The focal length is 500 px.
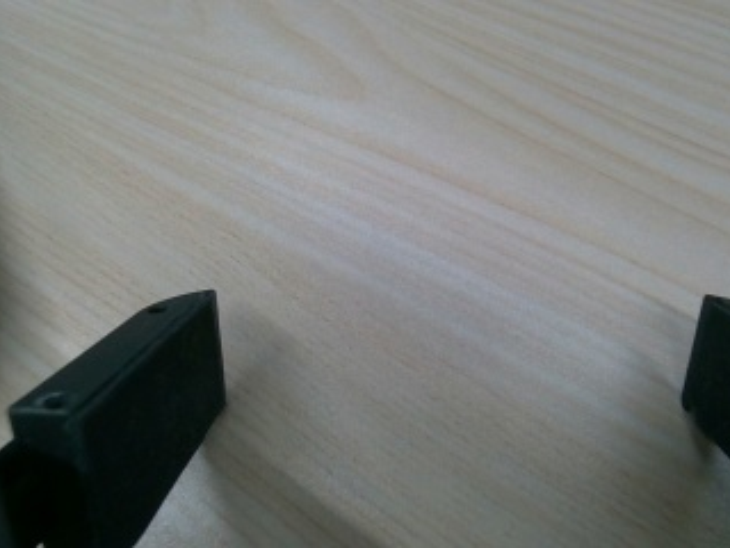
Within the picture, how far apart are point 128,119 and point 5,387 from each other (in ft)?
0.234

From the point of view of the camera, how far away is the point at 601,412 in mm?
96

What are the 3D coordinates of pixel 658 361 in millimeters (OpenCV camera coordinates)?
(62, 18, 99)

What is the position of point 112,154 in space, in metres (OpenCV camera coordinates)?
(-0.064, -0.031, 0.132)

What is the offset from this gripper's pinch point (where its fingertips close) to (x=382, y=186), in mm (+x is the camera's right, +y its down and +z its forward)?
(-13, -30, 11)

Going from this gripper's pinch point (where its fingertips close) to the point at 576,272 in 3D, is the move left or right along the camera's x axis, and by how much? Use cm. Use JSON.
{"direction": "right", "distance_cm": 3.1}

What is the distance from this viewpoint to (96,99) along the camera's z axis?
0.461ft

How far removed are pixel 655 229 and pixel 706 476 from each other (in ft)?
0.179

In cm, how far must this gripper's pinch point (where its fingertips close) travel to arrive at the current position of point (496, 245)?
2.0

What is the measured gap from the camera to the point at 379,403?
100mm

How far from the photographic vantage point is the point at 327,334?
0.107 metres

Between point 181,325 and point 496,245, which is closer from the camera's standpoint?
point 181,325

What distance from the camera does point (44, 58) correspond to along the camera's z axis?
14.9 cm

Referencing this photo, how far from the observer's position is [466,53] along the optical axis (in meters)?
0.141

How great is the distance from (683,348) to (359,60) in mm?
112

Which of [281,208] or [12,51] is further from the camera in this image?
[12,51]

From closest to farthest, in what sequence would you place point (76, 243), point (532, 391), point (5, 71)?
point (532, 391) < point (76, 243) < point (5, 71)

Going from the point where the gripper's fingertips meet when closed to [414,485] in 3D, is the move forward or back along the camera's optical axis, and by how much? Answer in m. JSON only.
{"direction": "back", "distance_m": 0.018}

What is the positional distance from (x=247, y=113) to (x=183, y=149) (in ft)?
0.063

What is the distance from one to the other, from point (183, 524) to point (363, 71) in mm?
118

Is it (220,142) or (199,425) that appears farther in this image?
(220,142)

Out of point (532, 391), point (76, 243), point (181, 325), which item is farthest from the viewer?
point (76, 243)

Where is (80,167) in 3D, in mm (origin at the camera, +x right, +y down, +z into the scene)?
(-71, -27, 130)

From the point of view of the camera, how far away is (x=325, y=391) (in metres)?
0.102

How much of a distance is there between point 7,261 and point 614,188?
146 mm

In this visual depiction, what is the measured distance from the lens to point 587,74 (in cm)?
13.5

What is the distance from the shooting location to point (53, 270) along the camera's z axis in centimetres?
11.8
